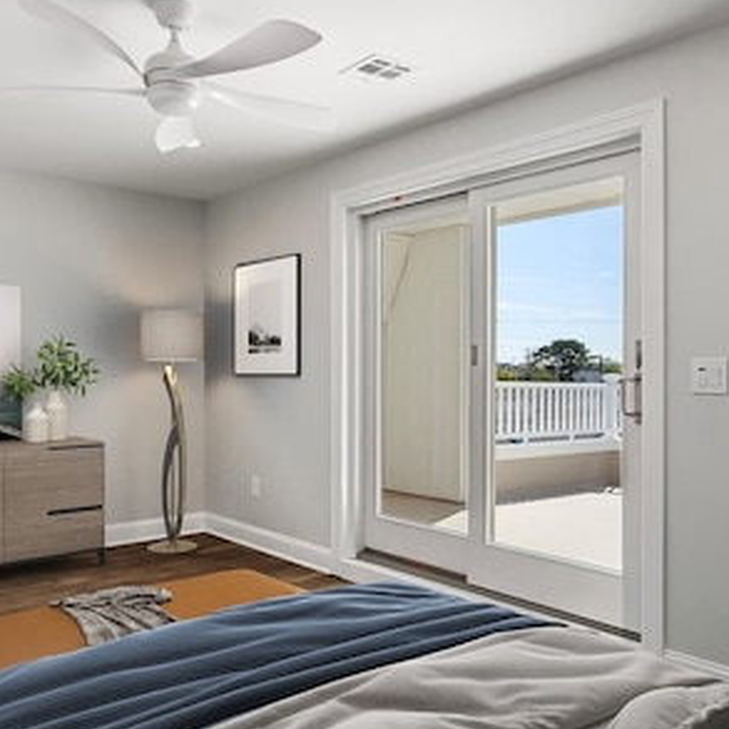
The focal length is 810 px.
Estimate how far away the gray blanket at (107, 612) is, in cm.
240.6
